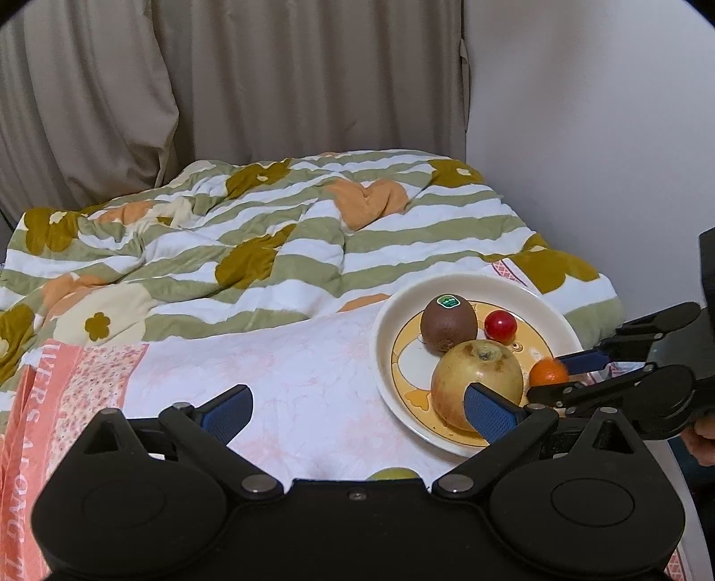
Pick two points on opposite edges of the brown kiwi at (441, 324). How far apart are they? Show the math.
True size ≈ 5.4 cm
Edges: (421, 335), (474, 308)
Size in pixels = √((474 - 421)² + (335 - 308)²) = 59 px
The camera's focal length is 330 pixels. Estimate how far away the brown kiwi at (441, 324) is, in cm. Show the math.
Depth = focal length · true size / size in pixels = 330 · 5.4 / 59 = 30.2 cm
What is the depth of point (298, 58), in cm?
94.5
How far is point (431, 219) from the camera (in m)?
0.799
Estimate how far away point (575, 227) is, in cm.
76.6
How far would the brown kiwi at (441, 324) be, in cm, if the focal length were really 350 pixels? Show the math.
Depth = focal length · true size / size in pixels = 350 · 5.4 / 59 = 32.0 cm
